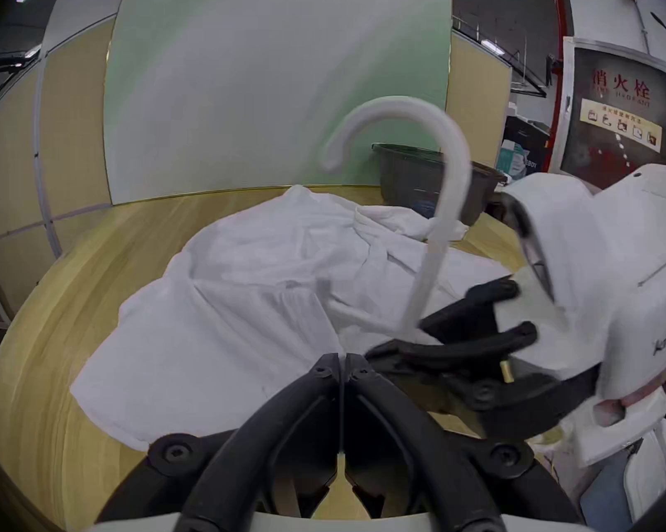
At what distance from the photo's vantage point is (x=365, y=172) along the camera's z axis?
0.723 meters

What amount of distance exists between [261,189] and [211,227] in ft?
1.006

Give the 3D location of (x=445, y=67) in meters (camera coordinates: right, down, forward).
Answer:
(0.390, -0.694, 0.564)

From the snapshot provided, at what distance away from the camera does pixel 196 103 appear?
472 millimetres

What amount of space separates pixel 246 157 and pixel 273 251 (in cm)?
41.1

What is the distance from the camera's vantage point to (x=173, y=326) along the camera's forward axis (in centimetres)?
21.2

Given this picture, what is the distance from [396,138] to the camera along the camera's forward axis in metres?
0.682

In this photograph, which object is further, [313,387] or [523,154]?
[523,154]

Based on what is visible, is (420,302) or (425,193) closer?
(420,302)

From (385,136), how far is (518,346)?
2.483ft

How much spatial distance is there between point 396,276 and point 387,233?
9.4 cm

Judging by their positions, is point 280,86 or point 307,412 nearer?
point 307,412

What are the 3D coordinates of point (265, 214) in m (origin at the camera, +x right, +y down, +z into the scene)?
(-0.136, -0.102, 0.456)

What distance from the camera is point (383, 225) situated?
0.404m

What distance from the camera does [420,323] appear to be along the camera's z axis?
0.366 ft

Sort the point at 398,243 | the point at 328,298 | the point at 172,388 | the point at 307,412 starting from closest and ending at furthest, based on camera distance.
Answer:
the point at 307,412 → the point at 172,388 → the point at 328,298 → the point at 398,243

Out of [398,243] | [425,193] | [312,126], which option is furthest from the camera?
[312,126]

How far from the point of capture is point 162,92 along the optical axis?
0.417 meters

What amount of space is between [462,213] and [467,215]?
19mm

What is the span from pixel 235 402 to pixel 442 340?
16.6 centimetres

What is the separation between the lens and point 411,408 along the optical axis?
0.214ft

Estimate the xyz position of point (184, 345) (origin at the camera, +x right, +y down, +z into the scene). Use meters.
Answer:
(-0.148, 0.080, 0.198)

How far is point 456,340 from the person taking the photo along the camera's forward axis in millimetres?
110
